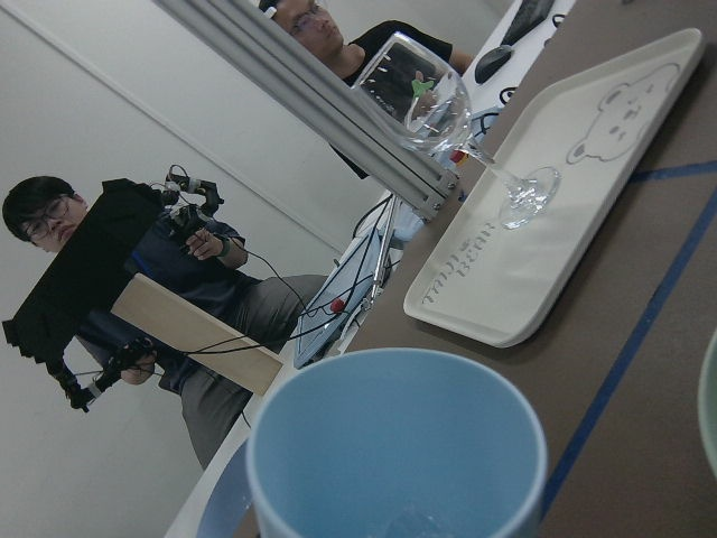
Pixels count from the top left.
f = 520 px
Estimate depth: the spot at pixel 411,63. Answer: 43cm
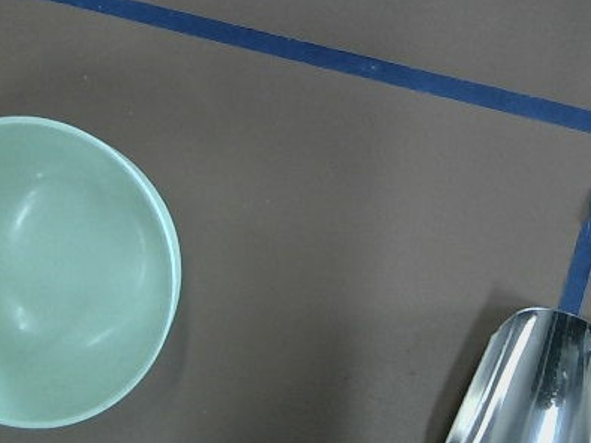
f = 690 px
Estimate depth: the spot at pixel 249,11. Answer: 33cm
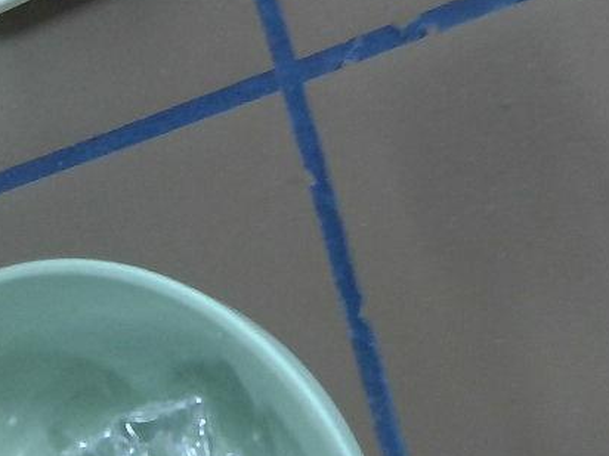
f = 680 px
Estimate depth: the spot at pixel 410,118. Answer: 27cm
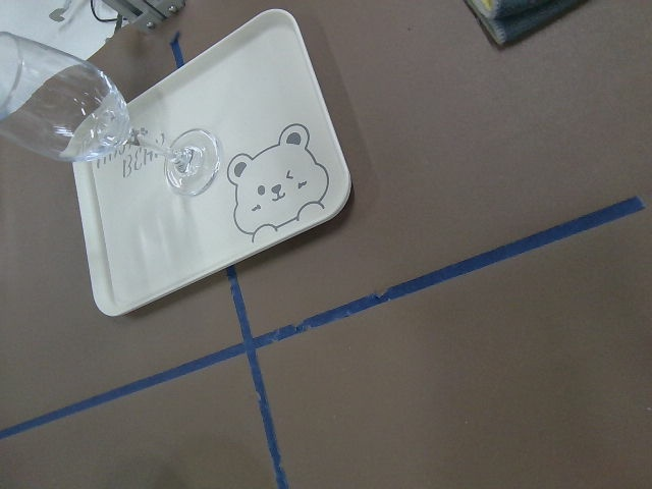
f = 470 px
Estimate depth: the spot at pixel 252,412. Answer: 41cm
